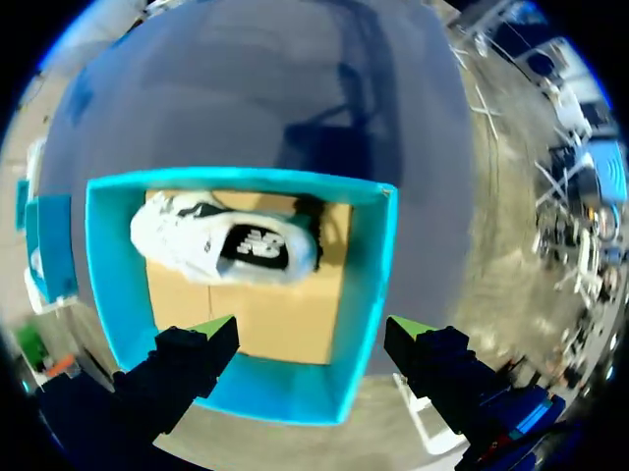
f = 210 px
| the point at (183, 115) distance from the point at (455, 172) (meters) | 0.490 |
| the point at (183, 115) distance from viewpoint (meters) | 0.263 |
| distance camera to the point at (484, 172) (meters) | 1.062 |
